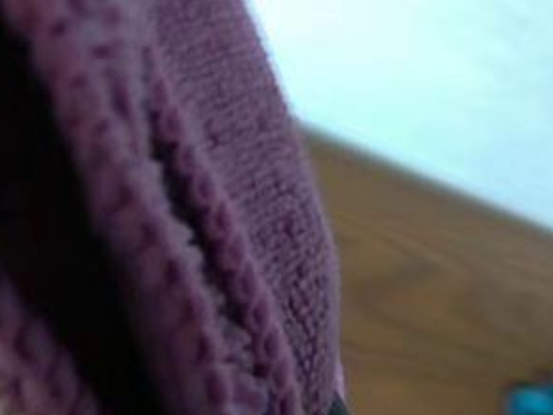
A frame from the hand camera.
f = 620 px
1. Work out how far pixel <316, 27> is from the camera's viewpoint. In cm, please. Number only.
37.7
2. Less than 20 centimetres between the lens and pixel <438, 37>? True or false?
false
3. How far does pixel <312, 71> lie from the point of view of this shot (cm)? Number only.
42.0
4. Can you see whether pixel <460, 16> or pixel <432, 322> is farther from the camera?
pixel <432, 322>
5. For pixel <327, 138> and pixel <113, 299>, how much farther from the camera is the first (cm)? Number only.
39.8
